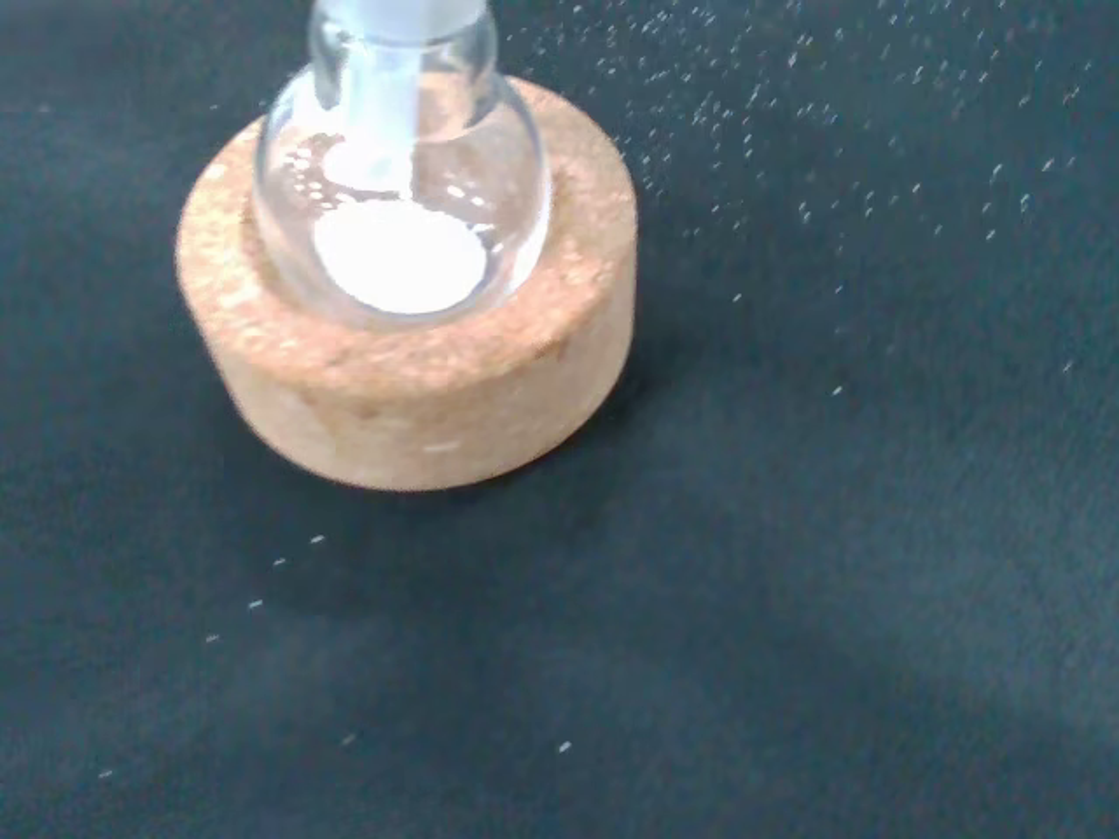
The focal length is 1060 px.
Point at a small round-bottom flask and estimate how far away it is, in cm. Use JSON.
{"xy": [403, 184], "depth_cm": 16.5}
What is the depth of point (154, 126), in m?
0.24
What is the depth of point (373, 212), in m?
0.17
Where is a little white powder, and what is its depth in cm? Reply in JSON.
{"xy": [403, 257], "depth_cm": 16.9}
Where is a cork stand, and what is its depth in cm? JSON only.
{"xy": [457, 402], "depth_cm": 16.6}
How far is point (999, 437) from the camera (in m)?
0.19
